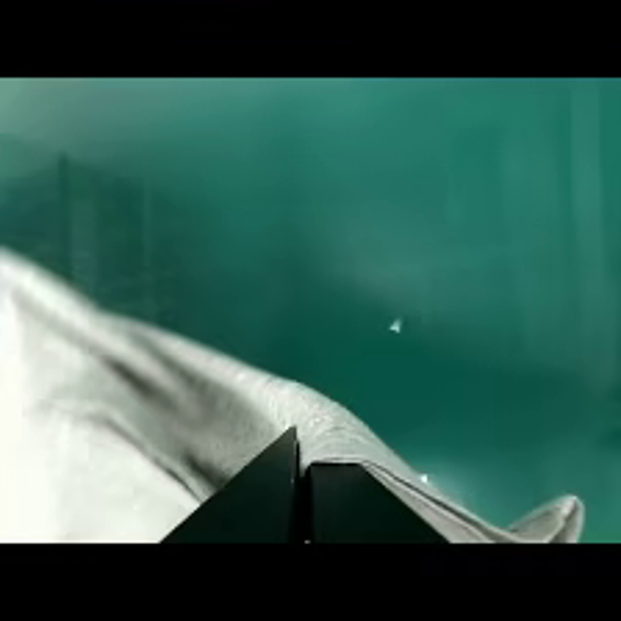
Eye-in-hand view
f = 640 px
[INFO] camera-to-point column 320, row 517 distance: 116 millimeters
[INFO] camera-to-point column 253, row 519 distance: 113 millimeters
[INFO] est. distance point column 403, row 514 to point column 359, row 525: 9 millimeters
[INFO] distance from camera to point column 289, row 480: 132 millimeters
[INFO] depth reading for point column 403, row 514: 113 millimeters
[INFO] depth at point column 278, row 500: 121 millimeters
